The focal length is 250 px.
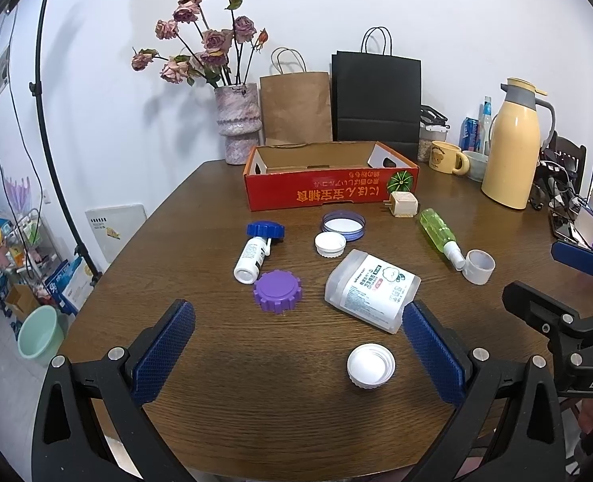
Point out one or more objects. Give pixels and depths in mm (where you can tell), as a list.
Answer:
- clear cotton-swab container (369, 291)
- purple cap (277, 291): 256 mm
- mug (447, 158): 572 mm
- green spray bottle (438, 229): 319 mm
- flower vase (240, 123): 606 mm
- blue cap (265, 229): 324 mm

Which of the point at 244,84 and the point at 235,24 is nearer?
the point at 235,24

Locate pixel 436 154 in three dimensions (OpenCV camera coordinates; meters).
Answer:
(0.402, -0.244, 0.592)

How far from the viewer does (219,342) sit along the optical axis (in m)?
0.223

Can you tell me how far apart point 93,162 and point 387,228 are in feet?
3.754

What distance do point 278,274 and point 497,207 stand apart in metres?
0.518

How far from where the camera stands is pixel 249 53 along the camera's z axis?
1.908 ft

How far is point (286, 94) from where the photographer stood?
0.620 meters

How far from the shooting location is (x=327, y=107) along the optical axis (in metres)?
0.635

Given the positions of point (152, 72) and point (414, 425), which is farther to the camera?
point (152, 72)

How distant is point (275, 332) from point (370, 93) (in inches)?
24.90

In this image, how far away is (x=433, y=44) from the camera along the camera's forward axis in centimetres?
52.1

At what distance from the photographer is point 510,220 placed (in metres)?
0.379

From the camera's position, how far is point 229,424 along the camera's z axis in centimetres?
15.3

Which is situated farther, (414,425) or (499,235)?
(499,235)

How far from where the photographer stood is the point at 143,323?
236 mm

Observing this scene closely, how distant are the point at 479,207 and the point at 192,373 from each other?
583 millimetres

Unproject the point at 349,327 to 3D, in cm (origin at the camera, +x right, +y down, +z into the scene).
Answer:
(5.2, 8.7, 23.3)
